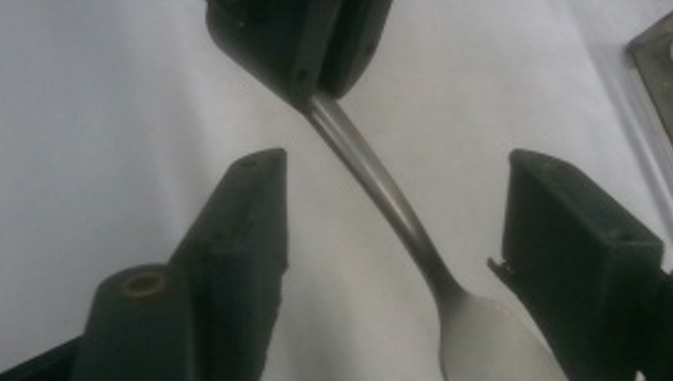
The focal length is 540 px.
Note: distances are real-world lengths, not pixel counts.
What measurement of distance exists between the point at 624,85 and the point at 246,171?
0.696ft

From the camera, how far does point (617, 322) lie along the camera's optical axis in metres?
0.069

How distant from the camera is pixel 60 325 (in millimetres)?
129

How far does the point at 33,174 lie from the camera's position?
137 millimetres

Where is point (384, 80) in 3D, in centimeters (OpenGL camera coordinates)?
(1.7, 3.9, -18.9)

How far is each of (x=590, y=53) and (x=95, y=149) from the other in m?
0.208

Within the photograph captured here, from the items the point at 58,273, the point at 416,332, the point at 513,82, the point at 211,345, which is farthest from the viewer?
the point at 513,82

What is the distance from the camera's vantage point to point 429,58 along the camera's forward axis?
20.0 centimetres

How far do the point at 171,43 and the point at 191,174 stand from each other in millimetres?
44

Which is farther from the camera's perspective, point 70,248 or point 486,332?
point 70,248

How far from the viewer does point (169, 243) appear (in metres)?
0.144

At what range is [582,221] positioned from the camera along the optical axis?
0.072m

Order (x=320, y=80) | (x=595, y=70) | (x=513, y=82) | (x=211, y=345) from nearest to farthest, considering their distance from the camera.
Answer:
(x=211, y=345)
(x=320, y=80)
(x=513, y=82)
(x=595, y=70)

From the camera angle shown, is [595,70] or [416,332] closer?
[416,332]

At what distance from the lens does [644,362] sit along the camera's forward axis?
0.228 feet

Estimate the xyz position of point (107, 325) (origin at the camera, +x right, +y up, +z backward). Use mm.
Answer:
(-25, -15, -60)

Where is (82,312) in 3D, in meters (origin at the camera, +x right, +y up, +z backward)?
(-0.060, -0.029, -0.131)

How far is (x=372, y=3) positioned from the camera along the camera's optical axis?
93 millimetres

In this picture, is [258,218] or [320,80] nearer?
[258,218]

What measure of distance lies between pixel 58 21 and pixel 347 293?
0.115m

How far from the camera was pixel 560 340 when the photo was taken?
0.260ft

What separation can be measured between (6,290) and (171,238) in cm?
3.9

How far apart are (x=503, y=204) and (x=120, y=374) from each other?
157 mm
